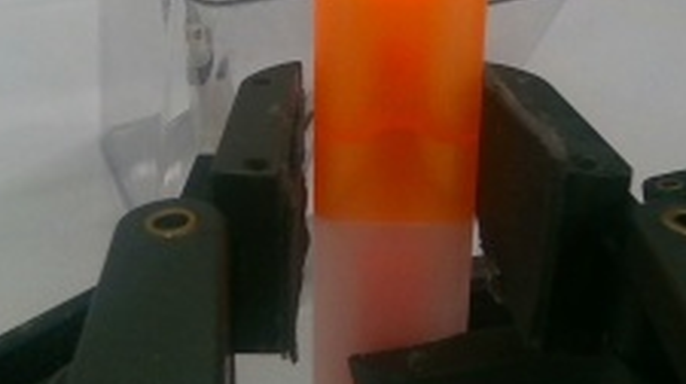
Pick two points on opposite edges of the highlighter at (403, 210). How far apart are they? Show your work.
Physical size: about 2.1 cm
Edge pixels: (315, 209), (474, 211)
Apparent size = sqrt((474 - 315)^2 + (211 - 209)^2) = 159 px
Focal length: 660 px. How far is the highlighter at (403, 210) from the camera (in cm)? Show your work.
Depth = focal length * physical size / apparent size = 660 * 2.1 / 159 = 8.7 cm
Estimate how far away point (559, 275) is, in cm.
7.3
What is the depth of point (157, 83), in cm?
15.7
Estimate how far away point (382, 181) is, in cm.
8.6
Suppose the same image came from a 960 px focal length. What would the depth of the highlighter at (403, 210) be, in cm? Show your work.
Depth = focal length * physical size / apparent size = 960 * 2.1 / 159 = 12.7 cm
